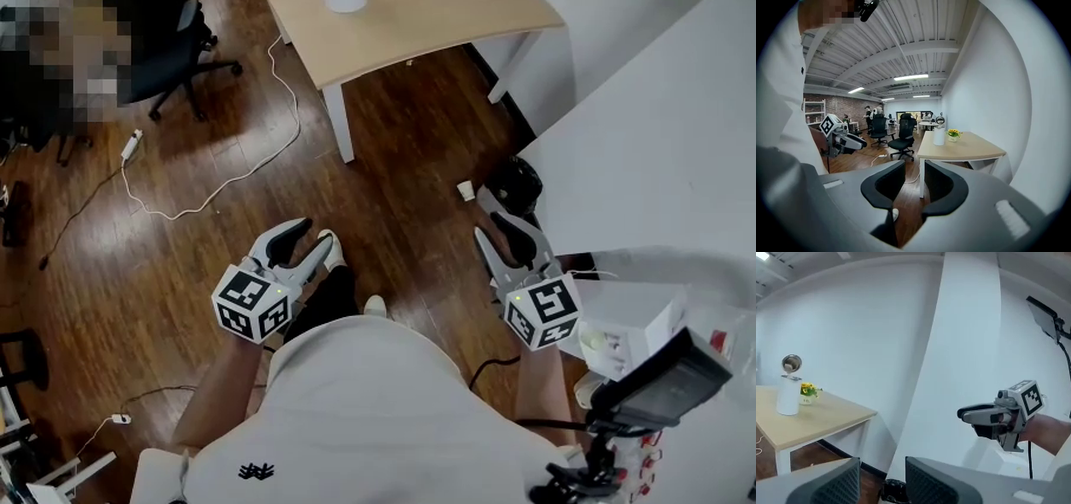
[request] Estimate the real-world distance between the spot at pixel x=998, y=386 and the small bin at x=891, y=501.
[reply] 117.5 centimeters
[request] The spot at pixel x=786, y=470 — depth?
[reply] 30.2 centimeters
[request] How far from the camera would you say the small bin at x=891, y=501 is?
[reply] 69.3 centimeters
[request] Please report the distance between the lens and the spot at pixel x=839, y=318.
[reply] 146.3 centimeters
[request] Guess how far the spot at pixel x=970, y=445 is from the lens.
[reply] 93.1 centimeters
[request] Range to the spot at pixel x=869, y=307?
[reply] 141.5 centimeters
